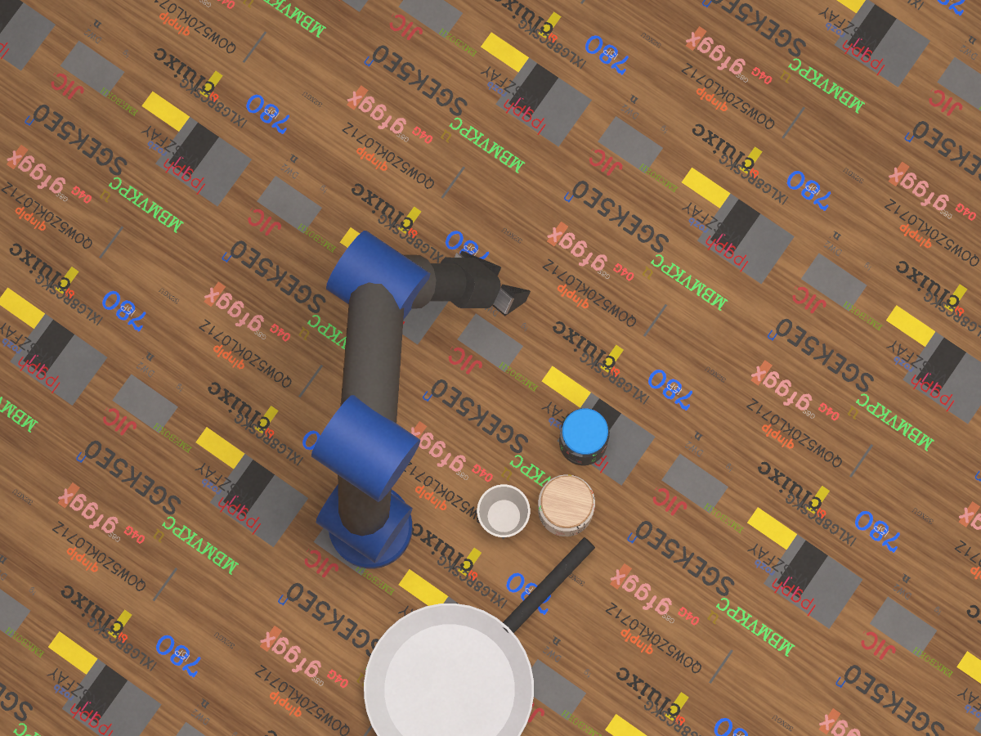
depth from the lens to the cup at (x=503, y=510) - 12.3 feet.
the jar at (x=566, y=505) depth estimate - 11.9 feet.
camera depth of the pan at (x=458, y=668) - 12.2 feet.
